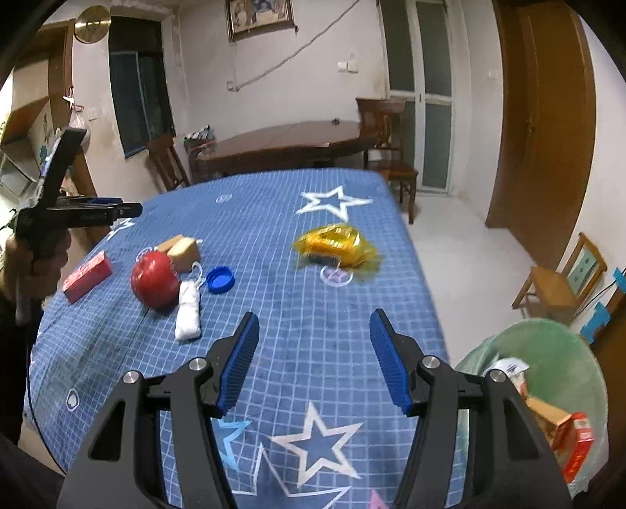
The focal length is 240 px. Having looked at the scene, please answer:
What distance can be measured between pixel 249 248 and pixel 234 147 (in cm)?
109.5

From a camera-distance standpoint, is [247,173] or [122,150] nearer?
[247,173]

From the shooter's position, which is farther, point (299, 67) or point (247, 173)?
point (299, 67)

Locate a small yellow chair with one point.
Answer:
(563, 282)

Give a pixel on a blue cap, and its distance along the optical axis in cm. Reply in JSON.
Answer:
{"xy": [221, 279], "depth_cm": 31.6}

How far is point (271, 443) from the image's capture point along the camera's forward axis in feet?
0.509

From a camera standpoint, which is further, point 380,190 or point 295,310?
point 380,190

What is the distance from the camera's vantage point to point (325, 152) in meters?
0.973

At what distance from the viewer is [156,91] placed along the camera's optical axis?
4.888ft

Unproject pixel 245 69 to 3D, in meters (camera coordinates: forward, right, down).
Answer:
(1.626, -0.647, -1.751)

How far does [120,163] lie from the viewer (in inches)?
46.58

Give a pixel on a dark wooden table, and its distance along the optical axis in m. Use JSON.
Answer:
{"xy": [290, 141], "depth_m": 1.091}

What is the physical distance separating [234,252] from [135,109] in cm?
204.3

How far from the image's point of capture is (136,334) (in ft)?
0.814

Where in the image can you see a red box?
(87, 276)

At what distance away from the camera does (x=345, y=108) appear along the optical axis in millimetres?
1801

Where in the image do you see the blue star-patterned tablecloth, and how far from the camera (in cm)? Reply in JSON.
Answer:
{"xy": [313, 219], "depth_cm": 42.9}

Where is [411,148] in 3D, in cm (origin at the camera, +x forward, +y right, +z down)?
(200.9, 91.8, -107.4)

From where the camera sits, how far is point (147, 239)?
17.93 inches

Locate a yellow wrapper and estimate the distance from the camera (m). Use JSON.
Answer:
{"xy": [335, 245], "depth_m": 0.309}

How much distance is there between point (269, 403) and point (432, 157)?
245.5cm

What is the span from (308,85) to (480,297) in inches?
81.97

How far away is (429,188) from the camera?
7.209ft
